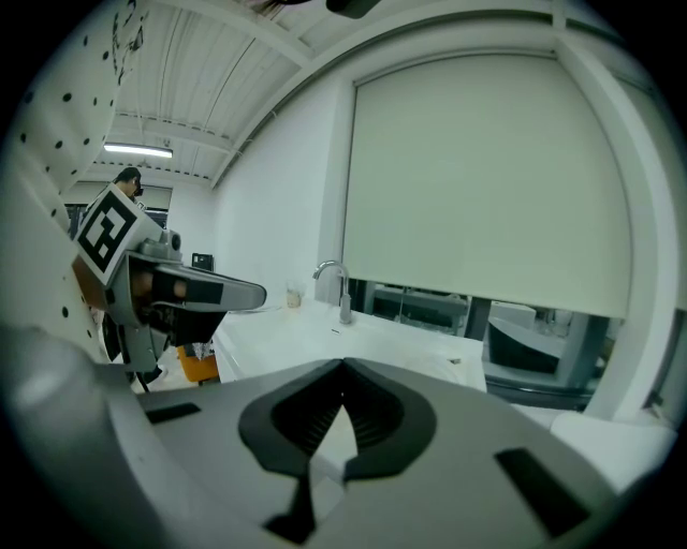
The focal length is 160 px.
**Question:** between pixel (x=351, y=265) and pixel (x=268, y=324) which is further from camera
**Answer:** Pixel (x=351, y=265).

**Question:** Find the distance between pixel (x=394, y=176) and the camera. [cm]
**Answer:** 77.5 cm.

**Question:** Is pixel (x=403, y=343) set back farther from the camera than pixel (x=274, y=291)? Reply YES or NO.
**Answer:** NO.

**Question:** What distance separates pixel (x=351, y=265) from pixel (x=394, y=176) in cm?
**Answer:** 55.1 cm.

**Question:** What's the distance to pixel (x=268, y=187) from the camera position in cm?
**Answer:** 124.2 cm.

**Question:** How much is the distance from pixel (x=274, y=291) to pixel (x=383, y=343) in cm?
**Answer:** 90.2 cm.

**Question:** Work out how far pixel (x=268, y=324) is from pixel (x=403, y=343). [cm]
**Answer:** 56.6 cm.

